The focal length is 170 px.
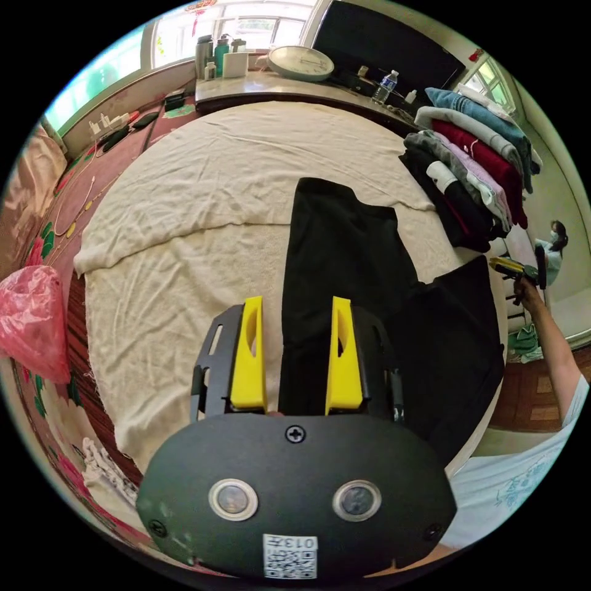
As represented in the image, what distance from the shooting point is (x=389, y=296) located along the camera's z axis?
20.6 cm

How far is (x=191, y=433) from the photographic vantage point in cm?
4.2

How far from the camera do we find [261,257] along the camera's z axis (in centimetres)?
18.6

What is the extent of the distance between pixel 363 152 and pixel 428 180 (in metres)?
0.168

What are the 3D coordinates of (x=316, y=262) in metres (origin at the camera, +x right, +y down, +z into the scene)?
(0.022, -0.043, 0.193)

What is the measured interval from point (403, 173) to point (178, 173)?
477mm

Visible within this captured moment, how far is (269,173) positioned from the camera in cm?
21.4

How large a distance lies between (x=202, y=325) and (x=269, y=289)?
0.079 meters

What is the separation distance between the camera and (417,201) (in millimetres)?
289

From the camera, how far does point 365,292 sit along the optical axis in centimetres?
19.9

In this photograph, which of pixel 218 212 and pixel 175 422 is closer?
pixel 175 422

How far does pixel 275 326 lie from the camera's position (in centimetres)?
17.4

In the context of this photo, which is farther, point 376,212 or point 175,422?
point 376,212

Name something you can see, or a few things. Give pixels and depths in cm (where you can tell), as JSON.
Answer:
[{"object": "black t-shirt", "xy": [346, 269], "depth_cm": 19.8}, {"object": "pink bag", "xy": [33, 321]}, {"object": "cream sheet", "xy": [203, 203], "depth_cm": 18.2}]

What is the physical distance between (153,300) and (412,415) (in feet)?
1.189

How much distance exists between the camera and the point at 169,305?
15.3 cm

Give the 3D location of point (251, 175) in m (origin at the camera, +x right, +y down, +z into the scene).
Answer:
(-0.066, -0.181, 0.207)
